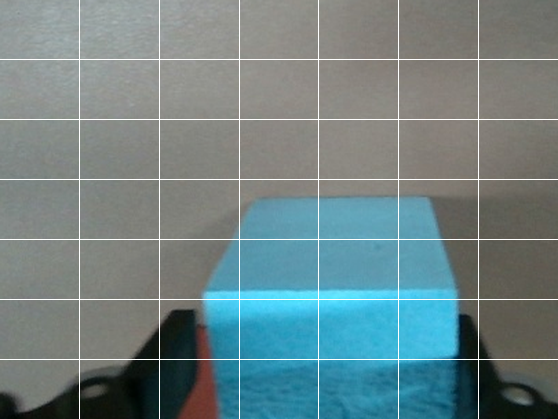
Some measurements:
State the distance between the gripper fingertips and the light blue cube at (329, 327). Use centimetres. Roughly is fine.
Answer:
5
